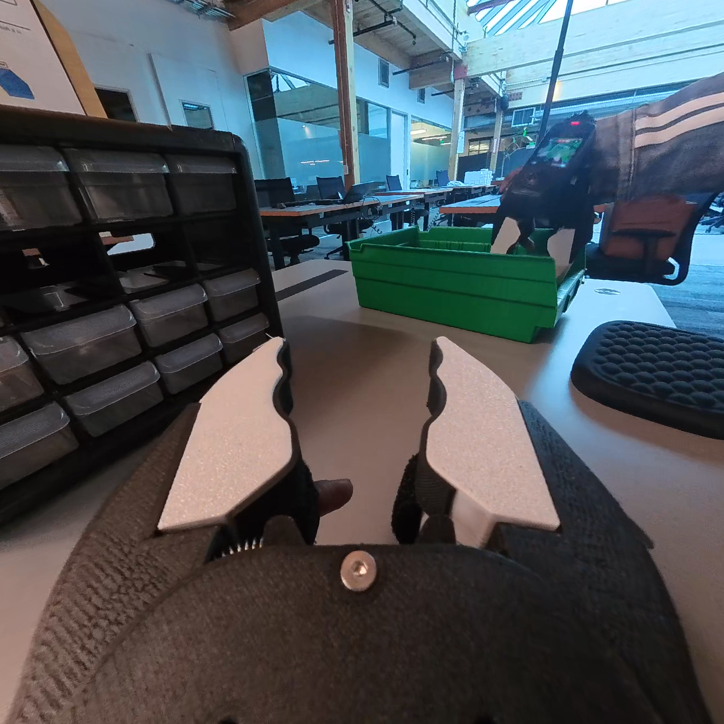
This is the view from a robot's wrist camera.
So how far away from us is the green bin located at (450, 282) in this picture? Tell me briefly.
=> About 38.0 cm.
So how far away from us is the office chair located at (646, 243) in this picture? Tell me briefly.
=> About 154.9 cm.
So how far away from us is the spot at (195, 177) in this picture? Tell me briefly.
=> About 24.0 cm.
So how far away from us is the cardboard box located at (35, 54) in this picture? Tell me briefly.
=> About 31.5 cm.
So how far away from us is the black cabinet located at (250, 219) in this picture? Tell me briefly.
=> About 28.1 cm.
So how far away from us is the spot at (519, 296) in this picture? Tell me briefly.
=> About 33.7 cm.
Depth-wise, which is further back, the spot at (136, 102) or the spot at (69, 413)? Answer in a sentence.
=> It would be the spot at (136, 102).
